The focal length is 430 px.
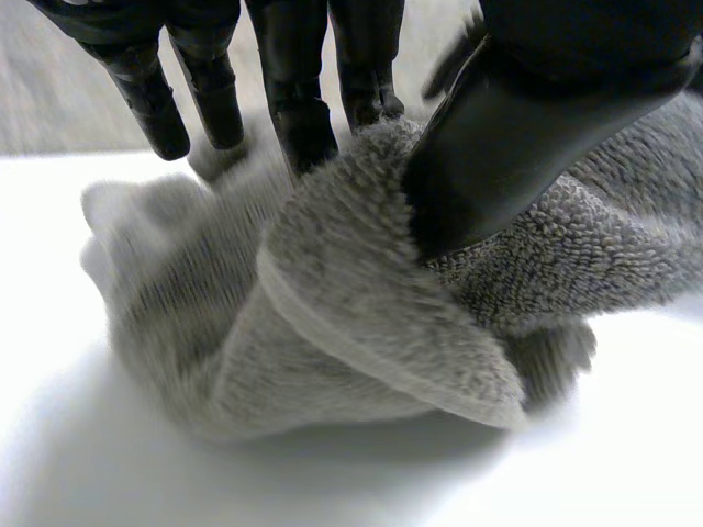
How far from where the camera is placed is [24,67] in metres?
0.542

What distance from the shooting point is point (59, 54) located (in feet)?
1.837

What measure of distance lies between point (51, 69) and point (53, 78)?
0.034 feet

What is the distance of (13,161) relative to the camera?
0.543 metres

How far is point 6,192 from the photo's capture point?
1.439 ft

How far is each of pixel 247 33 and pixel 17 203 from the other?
1.517 feet

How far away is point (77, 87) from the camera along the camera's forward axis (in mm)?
584

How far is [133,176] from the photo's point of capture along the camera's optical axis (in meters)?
0.542

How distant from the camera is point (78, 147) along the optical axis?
60.8cm

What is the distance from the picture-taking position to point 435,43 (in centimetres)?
87.1

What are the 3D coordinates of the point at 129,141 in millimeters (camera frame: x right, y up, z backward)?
(-338, 191, -647)

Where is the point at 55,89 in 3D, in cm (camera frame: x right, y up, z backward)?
(-39.6, 23.7, -56.9)

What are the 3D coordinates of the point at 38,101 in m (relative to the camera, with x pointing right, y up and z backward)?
(-0.413, 0.218, -0.562)

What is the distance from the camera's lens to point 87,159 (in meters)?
0.589
